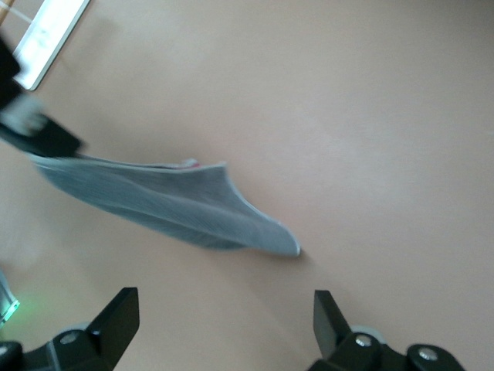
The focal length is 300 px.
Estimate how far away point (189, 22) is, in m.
0.54
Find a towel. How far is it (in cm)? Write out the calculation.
Location: (189, 201)
Endpoints: (161, 232), (170, 163)
Span in the image = √((170 - 161)² + (232 - 163)²) = 70 px
Physical span ≈ 11.3 cm
Distance = focal length · physical span / span in the image = 300 · 11.3 / 70 = 48.4 cm
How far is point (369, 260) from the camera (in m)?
0.39
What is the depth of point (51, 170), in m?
0.38
